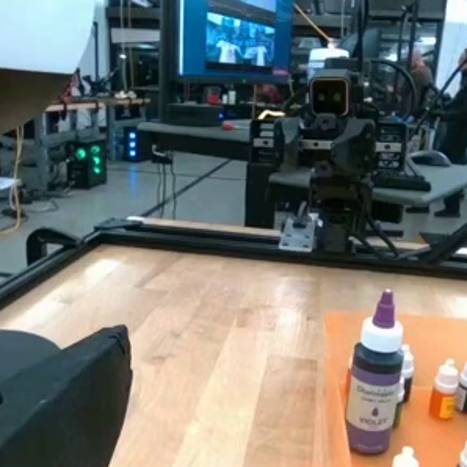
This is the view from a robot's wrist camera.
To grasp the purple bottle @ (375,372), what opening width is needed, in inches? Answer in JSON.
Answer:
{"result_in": 1.3}
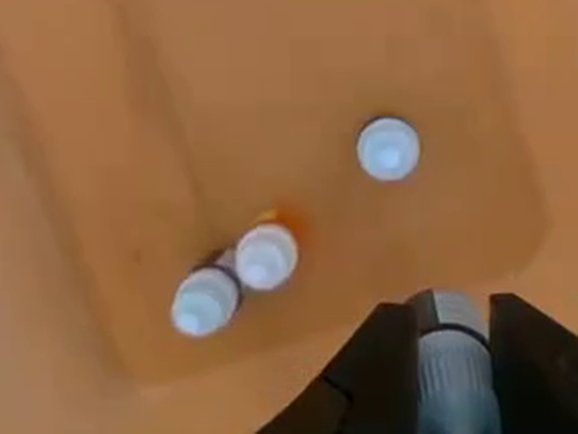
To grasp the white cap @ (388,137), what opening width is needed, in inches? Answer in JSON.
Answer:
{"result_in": 0.7}
